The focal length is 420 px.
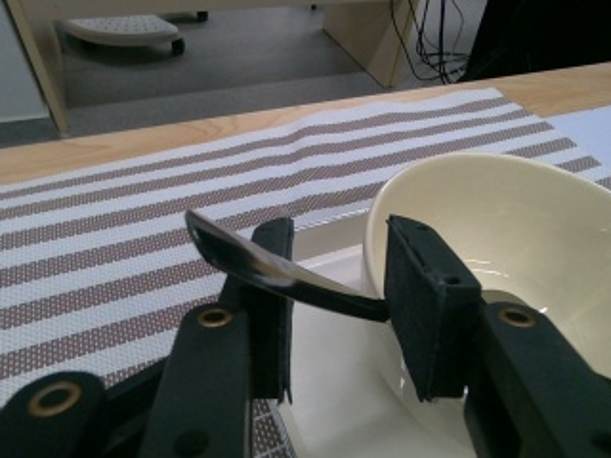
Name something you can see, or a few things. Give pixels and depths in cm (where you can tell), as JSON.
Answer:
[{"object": "bowl", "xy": [560, 237], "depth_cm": 17.8}, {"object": "spoon handle", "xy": [273, 273]}]

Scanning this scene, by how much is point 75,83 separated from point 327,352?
1.574 meters

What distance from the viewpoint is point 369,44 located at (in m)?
1.651

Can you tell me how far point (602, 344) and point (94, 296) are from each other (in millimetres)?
217

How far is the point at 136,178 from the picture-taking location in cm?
24.4

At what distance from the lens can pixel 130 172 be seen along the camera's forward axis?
9.83 inches

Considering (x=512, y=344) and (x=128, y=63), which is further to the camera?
(x=128, y=63)

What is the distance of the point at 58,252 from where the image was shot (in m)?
0.198

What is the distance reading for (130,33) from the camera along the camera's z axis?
145.5 centimetres

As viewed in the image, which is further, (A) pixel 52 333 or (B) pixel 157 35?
(B) pixel 157 35

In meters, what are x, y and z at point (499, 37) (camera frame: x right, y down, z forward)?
(0.594, -0.589, 1.276)

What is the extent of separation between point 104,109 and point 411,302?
146.2cm

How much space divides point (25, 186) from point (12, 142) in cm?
110.0

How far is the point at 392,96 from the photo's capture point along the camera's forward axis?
14.77 inches

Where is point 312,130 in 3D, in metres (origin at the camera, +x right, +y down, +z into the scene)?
(0.005, -0.069, 0.292)

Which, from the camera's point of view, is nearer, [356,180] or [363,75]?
[356,180]

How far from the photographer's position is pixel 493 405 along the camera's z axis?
0.070 m

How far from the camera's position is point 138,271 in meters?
0.196
